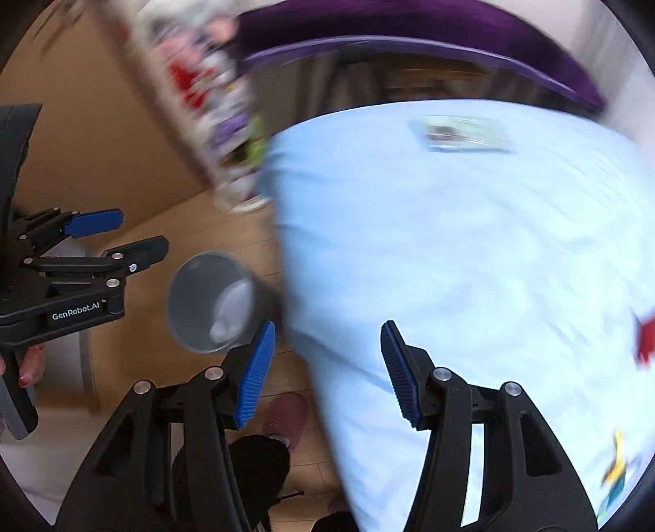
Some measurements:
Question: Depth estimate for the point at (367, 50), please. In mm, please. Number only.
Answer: 384

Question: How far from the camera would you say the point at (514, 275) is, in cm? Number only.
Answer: 22.5

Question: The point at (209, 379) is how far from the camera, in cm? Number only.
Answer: 7.0

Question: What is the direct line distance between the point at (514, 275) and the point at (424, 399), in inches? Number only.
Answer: 9.5

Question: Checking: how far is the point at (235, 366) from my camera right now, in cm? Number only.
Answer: 8.3

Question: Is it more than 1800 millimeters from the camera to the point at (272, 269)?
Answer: no

